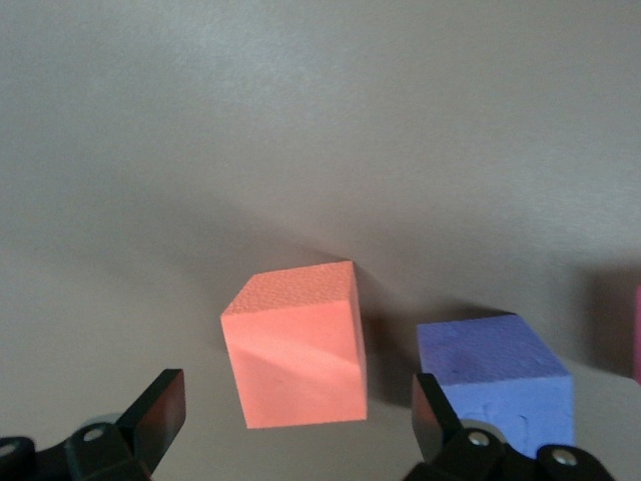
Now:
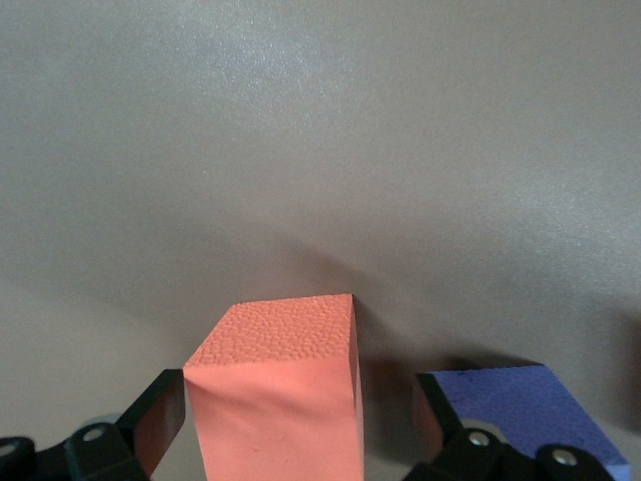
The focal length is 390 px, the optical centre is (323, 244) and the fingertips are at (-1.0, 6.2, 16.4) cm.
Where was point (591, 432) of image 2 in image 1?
[550, 361]
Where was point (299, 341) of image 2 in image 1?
[311, 294]
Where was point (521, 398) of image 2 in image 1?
[496, 340]
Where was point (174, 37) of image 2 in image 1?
[197, 55]
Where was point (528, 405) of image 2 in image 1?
[501, 345]
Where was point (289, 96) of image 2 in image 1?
[294, 99]
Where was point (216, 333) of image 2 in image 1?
[243, 293]
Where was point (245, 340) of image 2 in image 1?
[267, 296]
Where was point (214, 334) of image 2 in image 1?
[241, 294]
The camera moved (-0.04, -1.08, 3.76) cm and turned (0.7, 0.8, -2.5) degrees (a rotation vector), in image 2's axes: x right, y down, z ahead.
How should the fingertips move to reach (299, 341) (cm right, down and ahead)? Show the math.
In image 1: (311, 294)
Lens distortion: small
Corrected for the turn = (311, 294) rotated by (-0.7, -0.8, 2.5) degrees = (303, 298)
Parallax in y = 298 - 341 = -43 px
Pixels from centre = 298 - 244 = 54 px
Depth = (focal length * move down - pixels from centre * move ahead) / parallax = (390 * (-1.08) - 54 * 3.76) / (-43) = (-421.2 - 203.04) / (-43) = -624.24 / (-43) = 14.5 cm
Right of the camera = (x - centre x) * depth / focal length = (299 - 323) * 14.5 / 390 = -0.9 cm
Down from the camera = (y - centre y) * depth / focal length = (341 - 244) * 14.5 / 390 = 3.6 cm
Offset = (right, down, depth) - fingertips = (-0.9, 3.6, 14.5) - (-1.0, 6.2, 16.4) = (0.1, -2.6, -1.9) cm
Between the fingers? no
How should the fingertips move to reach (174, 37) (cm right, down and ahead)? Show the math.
In image 1: (197, 55)
Lens distortion: small
Corrected for the turn = (197, 55) rotated by (-0.7, -0.8, 2.5) degrees = (200, 55)
Parallax in x = 200 - 174 = 26 px
Pixels from centre = 200 - 323 = -123 px
Depth = (focal length * move right - pixels from centre * move ahead) / parallax = (390 * (-0.04) - (-123) * 3.76) / 26 = (-15.6 - (-462.48)) / 26 = 446.88 / 26 = 17.2 cm
Right of the camera: about -6.7 cm
Down from the camera: about -9.3 cm
Offset = (right, down, depth) - fingertips = (-6.7, -9.3, 17.2) - (-1.0, 6.2, 16.4) = (-5.7, -15.5, 0.8) cm
Between the fingers? no
